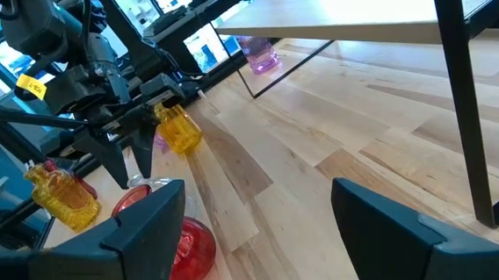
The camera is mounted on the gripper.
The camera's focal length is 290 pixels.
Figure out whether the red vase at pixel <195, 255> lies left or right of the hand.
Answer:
left
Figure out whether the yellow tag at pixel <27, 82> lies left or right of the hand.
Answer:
left
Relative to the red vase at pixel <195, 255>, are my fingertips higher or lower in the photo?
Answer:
higher
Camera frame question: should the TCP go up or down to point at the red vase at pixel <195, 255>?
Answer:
down
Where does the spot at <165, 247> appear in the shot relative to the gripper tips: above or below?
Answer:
below
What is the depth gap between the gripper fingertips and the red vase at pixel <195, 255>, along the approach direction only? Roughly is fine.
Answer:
12 cm
